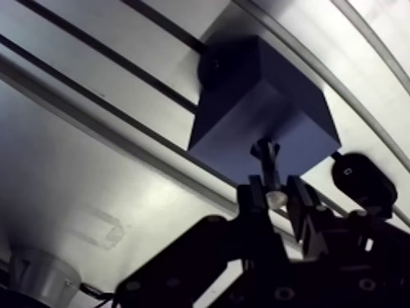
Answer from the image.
<question>Which of these two is further from the camera: the bolt at <266, 157>, pixel <89, 222>? Answer in JSON.</question>
<answer>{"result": "pixel <89, 222>"}</answer>
<question>Which is nearer to us in this shot, the blue block at <260, 98> or pixel <210, 174>? Answer in JSON.</question>
<answer>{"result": "blue block at <260, 98>"}</answer>
<question>From this vantage point, how far off is pixel <5, 83> in centimeters? Round it. Answer in JSON.</question>
<answer>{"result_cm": 25}</answer>
<question>What distance is pixel <20, 237> from the camera at in centimeters? Round it. Answer in JSON.</question>
<answer>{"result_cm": 46}</answer>
<question>What's the depth of pixel <92, 254> in this frame in centimeters? Round it. Answer in JSON.</question>
<answer>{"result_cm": 46}</answer>
<question>Depth to pixel <326, 46>, please. (in centimeters) Round it. Answer in JSON.</question>
<answer>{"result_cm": 22}</answer>
<question>Tell me the distance from the camera to pixel <147, 60>. (in centimeters) Round it. Answer in JSON.</question>
<answer>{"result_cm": 24}</answer>
